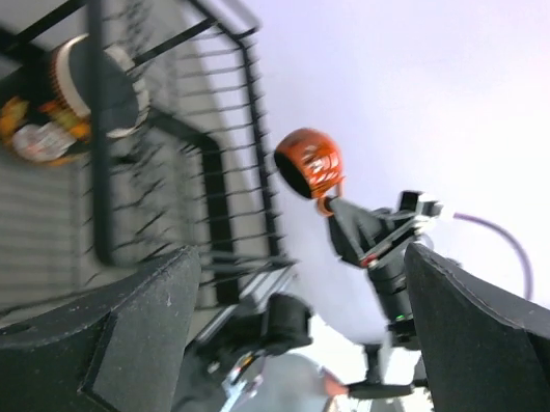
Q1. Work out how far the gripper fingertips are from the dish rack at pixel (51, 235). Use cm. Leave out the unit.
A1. 39.1

